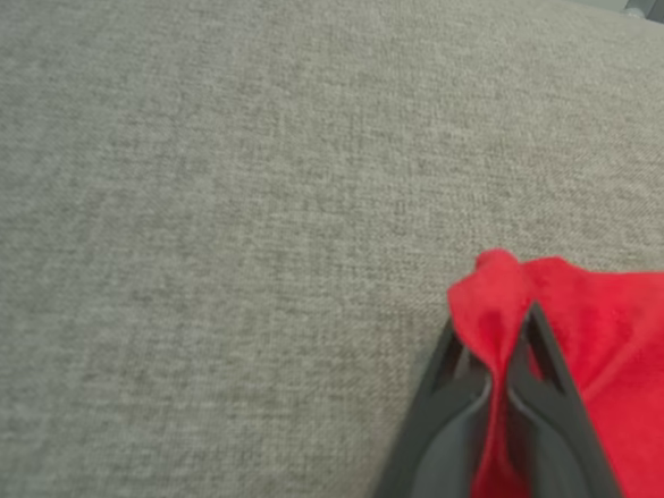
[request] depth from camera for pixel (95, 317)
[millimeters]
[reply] 104
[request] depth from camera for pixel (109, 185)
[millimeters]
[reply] 124
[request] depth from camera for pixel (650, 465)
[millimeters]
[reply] 87
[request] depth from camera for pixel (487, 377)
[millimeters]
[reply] 83
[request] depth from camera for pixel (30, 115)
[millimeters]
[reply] 136
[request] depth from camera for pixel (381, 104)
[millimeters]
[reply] 150
